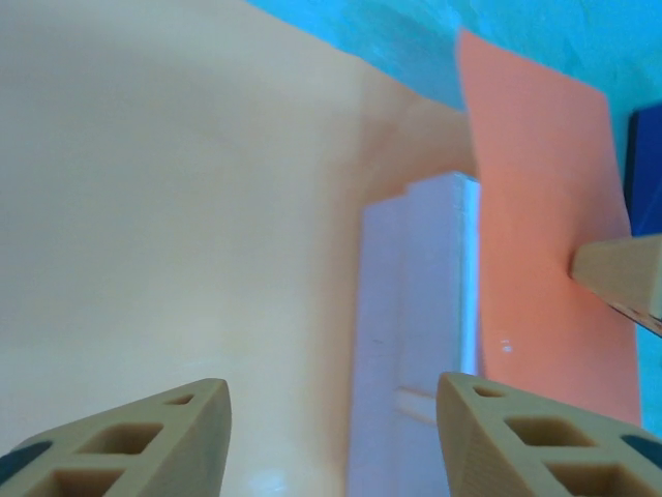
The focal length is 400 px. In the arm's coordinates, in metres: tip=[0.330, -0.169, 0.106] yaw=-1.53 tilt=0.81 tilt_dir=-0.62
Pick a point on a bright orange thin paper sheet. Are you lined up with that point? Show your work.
Bright orange thin paper sheet: pixel (554, 344)
Spot straight below the gripper: (212, 354)
Offset right in the image ≈ 0.133 m
Offset up in the image ≈ 0.005 m
Image right, in the arm's axes = (cos(yaw), sin(yaw)) = (cos(-1.53), sin(-1.53)) = (0.041, -0.999)
Image up, in the arm's axes = (-sin(yaw), cos(yaw)) = (0.999, 0.041)
Move = offset right × image right + offset up × image up = 0.133 × (0.041, -0.999) + 0.005 × (0.999, 0.041) = (0.010, -0.133) m
New position = tip + move = (0.330, -0.169) + (0.010, -0.133) = (0.340, -0.302) m
Length of the move = √(0.010² + (-0.133)²) = 0.133 m
Lined up (within 0.02 m)? 0.133 ≥ 0.02, so no
